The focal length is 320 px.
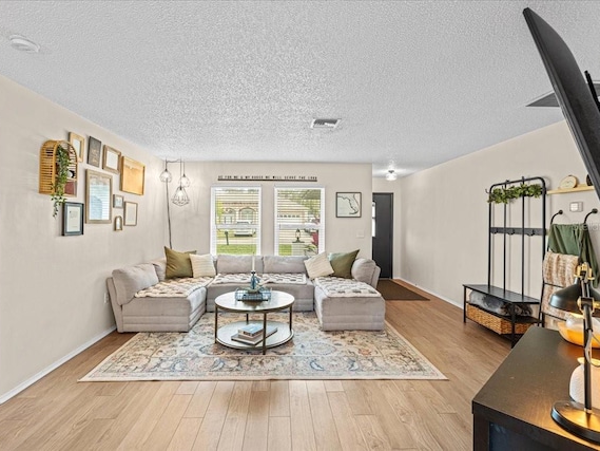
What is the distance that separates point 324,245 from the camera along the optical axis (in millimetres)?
6081

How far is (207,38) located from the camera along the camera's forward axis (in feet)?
6.33

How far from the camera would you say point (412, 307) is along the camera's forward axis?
17.5 feet

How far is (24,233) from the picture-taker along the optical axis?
264 centimetres

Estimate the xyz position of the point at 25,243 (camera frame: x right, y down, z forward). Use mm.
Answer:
(-2333, 153, 2651)

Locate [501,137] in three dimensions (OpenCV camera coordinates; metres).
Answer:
(2.55, -1.11, 4.21)

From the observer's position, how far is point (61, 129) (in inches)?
122

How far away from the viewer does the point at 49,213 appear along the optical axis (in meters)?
2.93

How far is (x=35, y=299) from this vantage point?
9.04ft

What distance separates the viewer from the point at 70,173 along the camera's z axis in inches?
121

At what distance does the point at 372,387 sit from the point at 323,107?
2560 millimetres

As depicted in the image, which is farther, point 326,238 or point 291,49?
point 326,238

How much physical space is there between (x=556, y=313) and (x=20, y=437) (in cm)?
452

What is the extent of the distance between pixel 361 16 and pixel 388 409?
2642 mm

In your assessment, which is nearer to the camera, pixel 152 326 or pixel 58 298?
pixel 58 298

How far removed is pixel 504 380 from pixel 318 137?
3443mm

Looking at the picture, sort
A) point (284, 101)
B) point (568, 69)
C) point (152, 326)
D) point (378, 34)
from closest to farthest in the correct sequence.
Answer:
point (568, 69)
point (378, 34)
point (284, 101)
point (152, 326)

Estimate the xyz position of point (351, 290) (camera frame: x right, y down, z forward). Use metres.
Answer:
(0.68, 0.87, 4.31)

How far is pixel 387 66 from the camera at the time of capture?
7.56 ft

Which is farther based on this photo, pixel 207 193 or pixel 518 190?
pixel 207 193

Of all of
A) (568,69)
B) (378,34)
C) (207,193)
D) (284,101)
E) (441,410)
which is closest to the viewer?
(568,69)

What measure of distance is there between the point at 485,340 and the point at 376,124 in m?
2.85

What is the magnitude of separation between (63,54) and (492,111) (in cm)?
365
